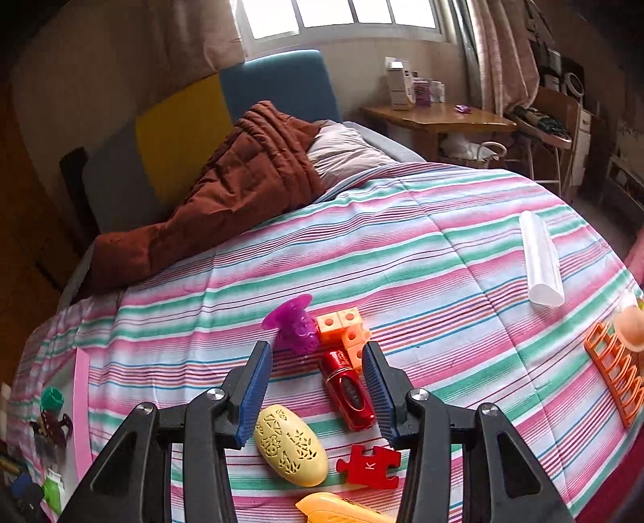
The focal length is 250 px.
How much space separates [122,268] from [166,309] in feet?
0.47

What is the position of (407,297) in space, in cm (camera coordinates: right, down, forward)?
(9.3, 1.7, 24.0)

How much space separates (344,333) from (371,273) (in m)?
0.09

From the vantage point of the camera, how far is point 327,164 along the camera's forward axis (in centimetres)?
46.8

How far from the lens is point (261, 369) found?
0.10 meters

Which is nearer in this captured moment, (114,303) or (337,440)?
(337,440)

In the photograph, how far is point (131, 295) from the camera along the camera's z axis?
1.097 ft

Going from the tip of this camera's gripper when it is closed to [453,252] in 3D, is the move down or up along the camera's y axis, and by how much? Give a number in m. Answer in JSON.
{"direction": "up", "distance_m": 0.071}

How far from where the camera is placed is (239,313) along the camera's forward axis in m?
0.27

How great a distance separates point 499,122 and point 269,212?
0.94 meters

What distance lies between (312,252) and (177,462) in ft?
0.95

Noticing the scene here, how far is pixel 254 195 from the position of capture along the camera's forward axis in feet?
1.21

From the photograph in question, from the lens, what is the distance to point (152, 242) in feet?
1.16

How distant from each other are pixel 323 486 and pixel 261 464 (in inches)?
2.13

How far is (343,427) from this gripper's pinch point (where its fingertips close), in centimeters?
9.0

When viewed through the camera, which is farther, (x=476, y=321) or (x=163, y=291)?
(x=163, y=291)

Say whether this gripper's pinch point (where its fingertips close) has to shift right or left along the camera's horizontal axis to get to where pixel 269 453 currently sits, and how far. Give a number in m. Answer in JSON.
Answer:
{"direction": "left", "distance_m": 0.035}

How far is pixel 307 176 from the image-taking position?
41.1 centimetres

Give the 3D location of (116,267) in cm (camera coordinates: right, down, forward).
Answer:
(-34.9, -2.3, 32.8)

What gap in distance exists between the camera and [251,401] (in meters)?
0.08

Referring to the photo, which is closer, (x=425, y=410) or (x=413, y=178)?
(x=425, y=410)

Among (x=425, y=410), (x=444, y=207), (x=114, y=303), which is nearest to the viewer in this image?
(x=425, y=410)

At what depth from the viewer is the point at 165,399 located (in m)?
0.21

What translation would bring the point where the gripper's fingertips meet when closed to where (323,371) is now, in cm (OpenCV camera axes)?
(0.4, 3.9, 6.5)

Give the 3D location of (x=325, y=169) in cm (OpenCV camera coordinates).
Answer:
(1.7, -22.5, 46.3)

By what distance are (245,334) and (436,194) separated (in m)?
0.35

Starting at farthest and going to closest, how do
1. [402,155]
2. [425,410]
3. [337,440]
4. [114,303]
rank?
[402,155] > [114,303] > [337,440] > [425,410]
